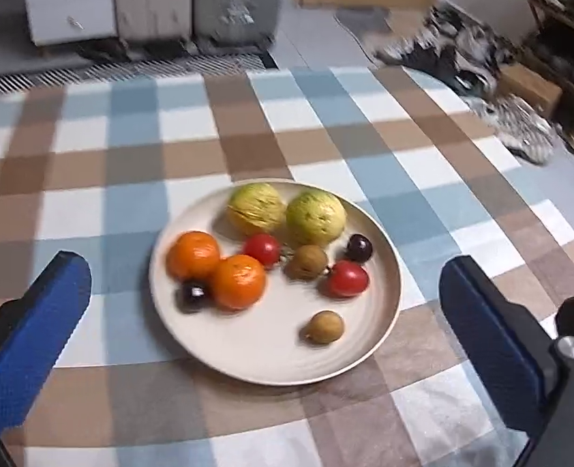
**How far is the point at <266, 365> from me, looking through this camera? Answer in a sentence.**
In camera coordinates, the point at <266, 365> has a depth of 0.297 m.

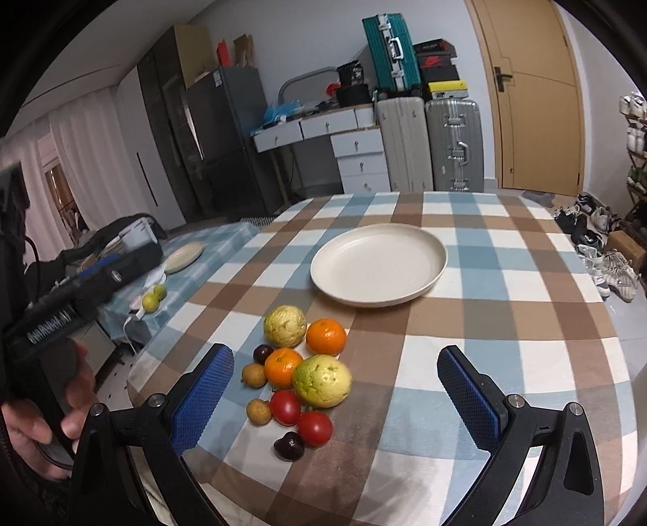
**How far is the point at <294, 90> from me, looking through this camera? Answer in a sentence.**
In camera coordinates, the point at <294, 90> has a depth of 1.702 m.

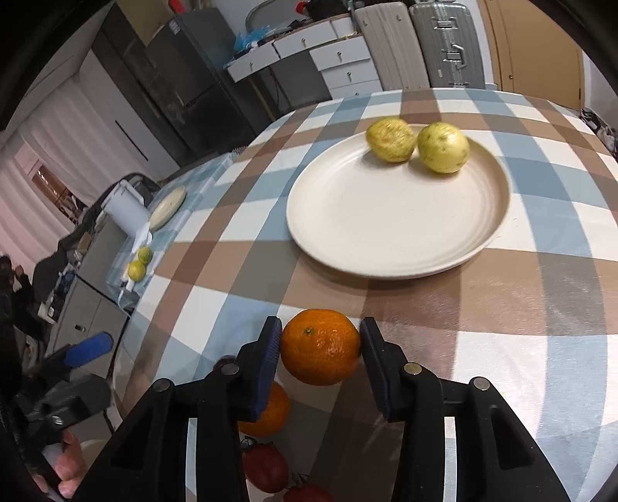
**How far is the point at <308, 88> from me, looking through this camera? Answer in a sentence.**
In camera coordinates, the point at <308, 88> has a depth of 1.615 m.

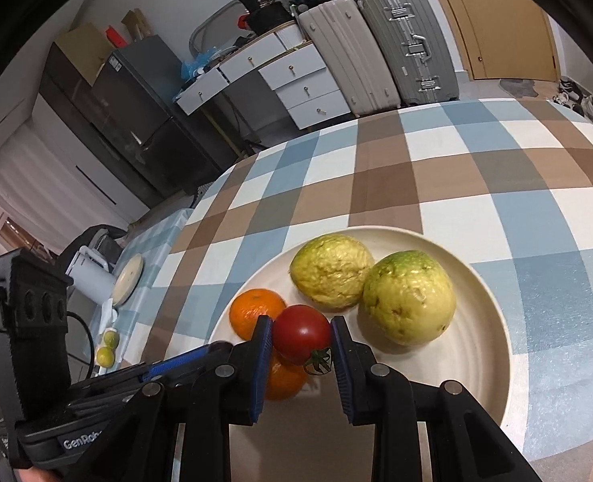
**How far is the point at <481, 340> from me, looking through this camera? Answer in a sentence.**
In camera coordinates, the point at <481, 340> has a depth of 0.094 m.

